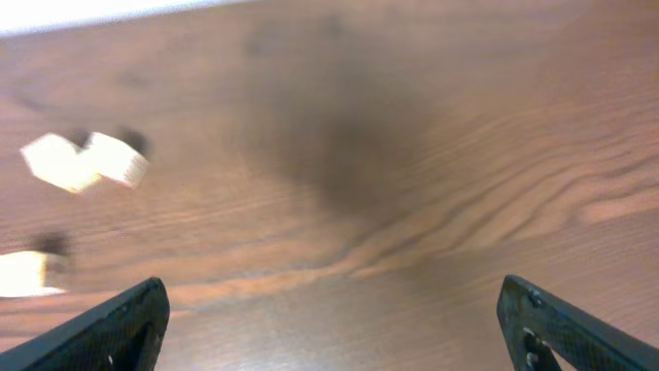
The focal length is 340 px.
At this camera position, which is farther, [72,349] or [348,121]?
[348,121]

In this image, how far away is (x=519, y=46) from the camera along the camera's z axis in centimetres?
39.7

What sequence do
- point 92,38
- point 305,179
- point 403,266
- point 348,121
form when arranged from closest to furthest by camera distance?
point 403,266 < point 305,179 < point 348,121 < point 92,38

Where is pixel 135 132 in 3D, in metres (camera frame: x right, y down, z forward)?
(-0.201, -0.054, 0.349)

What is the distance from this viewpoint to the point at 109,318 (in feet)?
0.235

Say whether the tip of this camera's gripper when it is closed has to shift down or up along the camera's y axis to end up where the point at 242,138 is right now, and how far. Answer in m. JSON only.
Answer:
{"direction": "up", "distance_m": 0.082}

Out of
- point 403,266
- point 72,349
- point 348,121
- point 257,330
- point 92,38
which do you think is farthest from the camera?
point 92,38

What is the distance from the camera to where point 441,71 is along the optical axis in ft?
1.255

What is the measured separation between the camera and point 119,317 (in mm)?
75

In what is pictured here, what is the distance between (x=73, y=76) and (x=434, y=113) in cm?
40.2

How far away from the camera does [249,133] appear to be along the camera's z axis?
1.153ft

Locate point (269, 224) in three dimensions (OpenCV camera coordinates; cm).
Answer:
(-5.5, 3.8, 31.9)

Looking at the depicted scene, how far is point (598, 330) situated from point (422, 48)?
0.384 metres

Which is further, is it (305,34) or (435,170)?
(305,34)

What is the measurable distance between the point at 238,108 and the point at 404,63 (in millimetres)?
196

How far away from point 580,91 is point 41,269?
0.563m

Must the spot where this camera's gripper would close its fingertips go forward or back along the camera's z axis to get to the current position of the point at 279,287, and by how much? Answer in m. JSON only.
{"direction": "forward", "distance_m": 0.205}

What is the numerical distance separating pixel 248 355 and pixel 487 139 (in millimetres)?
314

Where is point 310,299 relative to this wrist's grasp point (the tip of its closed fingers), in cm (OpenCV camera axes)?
(-1.4, 6.8, 20.2)

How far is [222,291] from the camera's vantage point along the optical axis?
0.298m

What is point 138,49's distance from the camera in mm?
384

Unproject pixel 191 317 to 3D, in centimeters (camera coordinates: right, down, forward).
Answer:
(-11.8, 11.7, 29.0)

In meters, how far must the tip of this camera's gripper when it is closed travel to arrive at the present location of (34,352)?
0.063

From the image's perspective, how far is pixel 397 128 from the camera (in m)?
0.357

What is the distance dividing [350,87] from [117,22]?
29.0cm

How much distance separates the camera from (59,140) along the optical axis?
0.338 m

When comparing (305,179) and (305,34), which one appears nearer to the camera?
(305,179)
